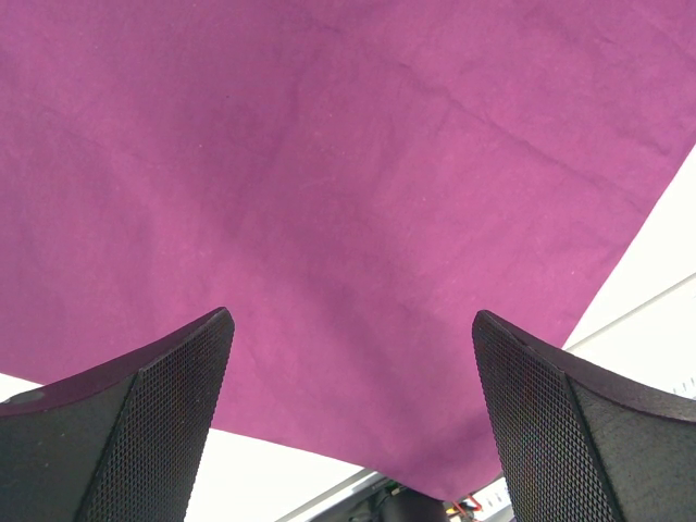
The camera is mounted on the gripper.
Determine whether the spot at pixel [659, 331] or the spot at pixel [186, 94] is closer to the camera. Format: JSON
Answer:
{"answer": "spot at pixel [186, 94]"}
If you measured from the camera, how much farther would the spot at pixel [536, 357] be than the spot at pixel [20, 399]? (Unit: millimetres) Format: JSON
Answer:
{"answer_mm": 26}
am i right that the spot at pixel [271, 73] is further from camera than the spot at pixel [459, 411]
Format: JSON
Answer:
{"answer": false}
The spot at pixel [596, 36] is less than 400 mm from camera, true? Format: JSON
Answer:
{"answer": true}
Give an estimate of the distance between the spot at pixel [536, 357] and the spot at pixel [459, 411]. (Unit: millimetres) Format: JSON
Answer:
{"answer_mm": 308}
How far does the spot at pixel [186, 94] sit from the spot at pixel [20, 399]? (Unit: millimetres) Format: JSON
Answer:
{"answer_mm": 230}
